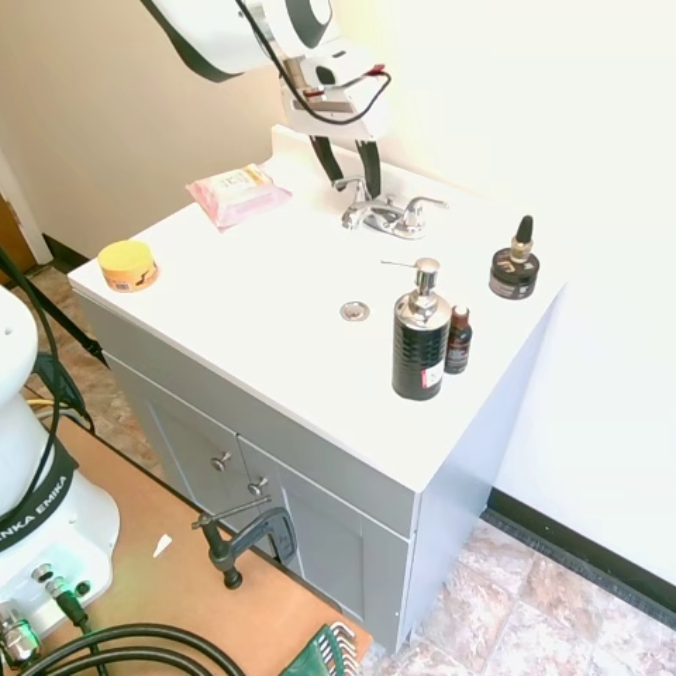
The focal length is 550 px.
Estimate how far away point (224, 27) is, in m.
0.615
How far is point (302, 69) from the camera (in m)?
0.722
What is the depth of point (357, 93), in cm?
70.8
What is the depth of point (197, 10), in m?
0.611
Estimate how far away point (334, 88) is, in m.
0.721
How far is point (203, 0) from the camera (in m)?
0.612
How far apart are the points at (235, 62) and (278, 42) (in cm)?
6.0
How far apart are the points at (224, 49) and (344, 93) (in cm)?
15.7
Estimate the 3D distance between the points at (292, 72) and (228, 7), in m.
0.135
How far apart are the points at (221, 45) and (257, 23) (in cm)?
5.1
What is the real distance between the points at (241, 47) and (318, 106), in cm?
17.1
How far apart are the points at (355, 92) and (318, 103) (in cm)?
9.7
